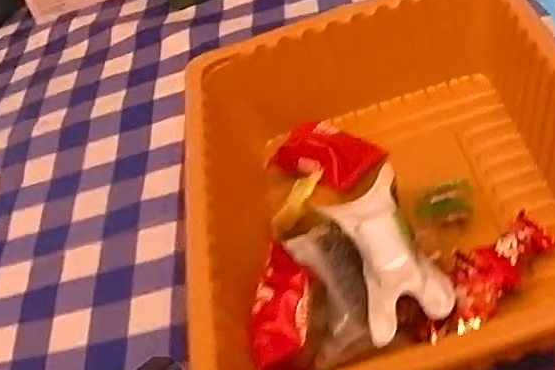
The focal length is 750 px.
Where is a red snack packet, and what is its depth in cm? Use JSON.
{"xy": [290, 299], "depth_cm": 33.8}
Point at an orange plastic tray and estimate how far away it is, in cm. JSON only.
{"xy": [445, 73], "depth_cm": 49.5}
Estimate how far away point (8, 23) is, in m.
0.75
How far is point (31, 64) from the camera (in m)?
0.66
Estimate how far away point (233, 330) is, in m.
0.33
